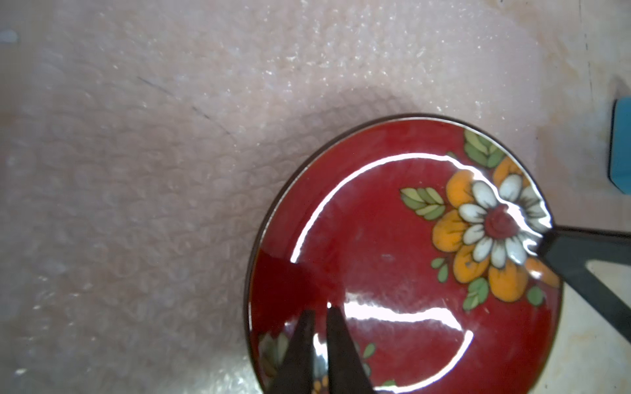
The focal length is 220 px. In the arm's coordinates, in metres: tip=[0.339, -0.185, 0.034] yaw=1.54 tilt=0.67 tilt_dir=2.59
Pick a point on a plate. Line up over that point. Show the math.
Plate: pixel (404, 226)
Spot straight below the gripper: (301, 301)
Gap right in the image ≈ 0.054 m
Gap up in the image ≈ 0.037 m
Image right, in the arm's axes = (cos(yaw), sin(yaw)) = (cos(1.54), sin(1.54)) = (0.031, 1.000)
Image up, in the arm's axes = (-sin(yaw), cos(yaw)) = (-1.000, 0.031)
Move = gap right × image right + gap up × image up = 0.054 × (0.031, 1.000) + 0.037 × (-1.000, 0.031) = (-0.035, 0.055) m
New position = tip + move = (0.339, -0.185) + (-0.035, 0.055) = (0.304, -0.130) m
Distance to move = √((-0.035)² + 0.055²) = 0.065 m
Lined up to begin with (within 0.02 m)? 0.065 ≥ 0.02, so no
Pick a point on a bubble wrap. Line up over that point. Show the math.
Bubble wrap: pixel (178, 101)
Spot straight below the gripper: (301, 301)
Gap right in the image ≈ -0.060 m
Gap up in the image ≈ 0.091 m
Image right, in the arm's axes = (cos(yaw), sin(yaw)) = (cos(1.54), sin(1.54)) = (0.031, 1.000)
Image up, in the arm's axes = (-sin(yaw), cos(yaw)) = (-1.000, 0.031)
Move = gap right × image right + gap up × image up = -0.060 × (0.031, 1.000) + 0.091 × (-1.000, 0.031) = (-0.093, -0.057) m
New position = tip + move = (0.339, -0.185) + (-0.093, -0.057) = (0.246, -0.242) m
Distance to move = √((-0.093)² + (-0.057)²) = 0.109 m
Lined up to begin with (within 0.02 m)? 0.109 ≥ 0.02, so no
